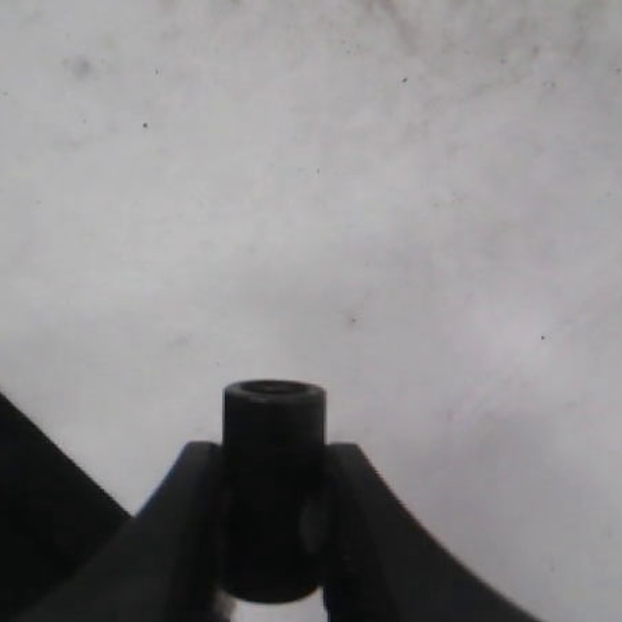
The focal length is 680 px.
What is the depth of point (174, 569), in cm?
7.7
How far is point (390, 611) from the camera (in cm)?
7.0
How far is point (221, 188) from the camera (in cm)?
28.8
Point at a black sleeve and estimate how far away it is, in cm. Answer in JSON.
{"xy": [272, 507], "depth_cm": 10.9}
